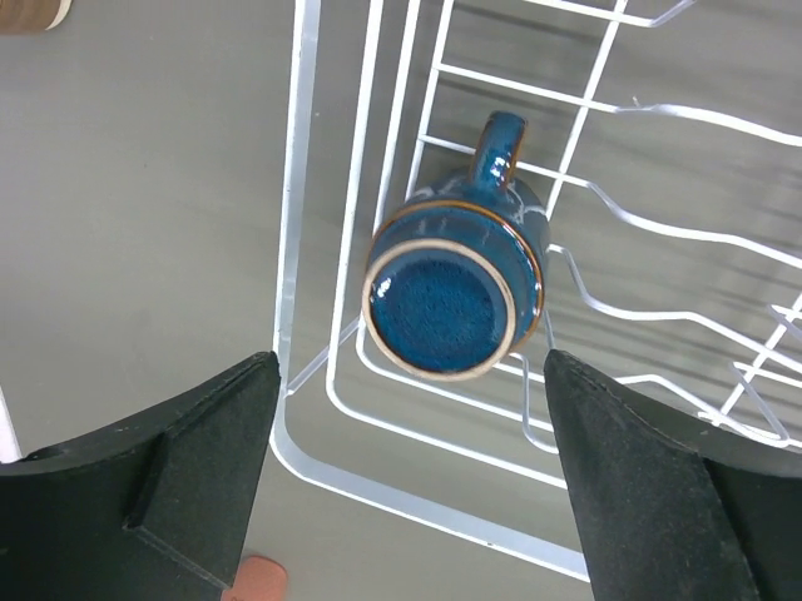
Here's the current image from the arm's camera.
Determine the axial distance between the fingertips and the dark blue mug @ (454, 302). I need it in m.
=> ~0.017 m
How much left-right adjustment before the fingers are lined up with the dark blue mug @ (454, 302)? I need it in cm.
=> 1.3 cm right
